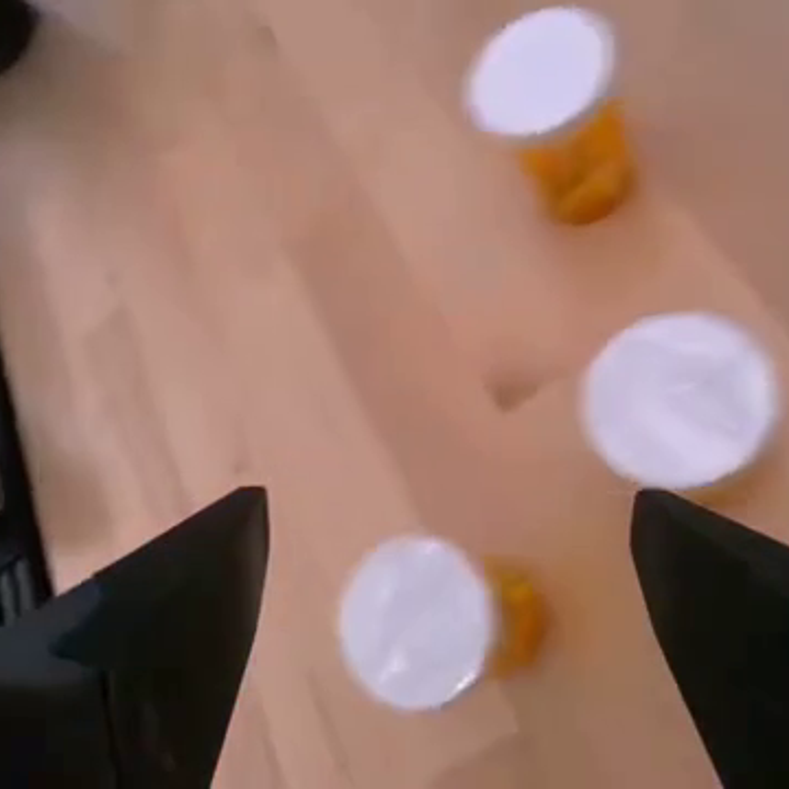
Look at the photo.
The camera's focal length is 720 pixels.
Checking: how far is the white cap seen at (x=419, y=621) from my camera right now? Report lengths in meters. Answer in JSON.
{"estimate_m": 0.188}

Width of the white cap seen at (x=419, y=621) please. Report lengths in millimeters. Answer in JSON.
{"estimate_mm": 44}

